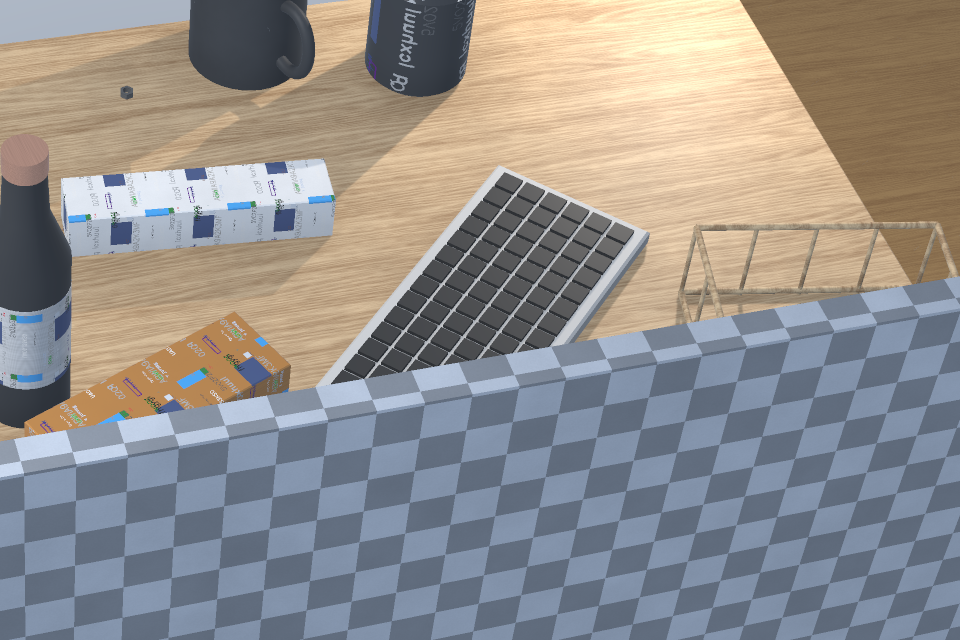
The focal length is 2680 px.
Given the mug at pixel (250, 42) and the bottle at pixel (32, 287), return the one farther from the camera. The more distant is the mug.
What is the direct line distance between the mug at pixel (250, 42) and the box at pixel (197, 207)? It comes to 0.18 meters.
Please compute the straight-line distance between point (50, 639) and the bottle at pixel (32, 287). approx 0.53 meters
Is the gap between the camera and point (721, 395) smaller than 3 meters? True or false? true
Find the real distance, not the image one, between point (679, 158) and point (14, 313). Somewhere around 0.59 meters.
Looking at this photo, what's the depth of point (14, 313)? Roughly 1.75 meters.
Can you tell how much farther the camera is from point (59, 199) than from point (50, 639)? Approximately 0.75 meters.
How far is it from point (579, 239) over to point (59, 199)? Just about 0.39 meters.
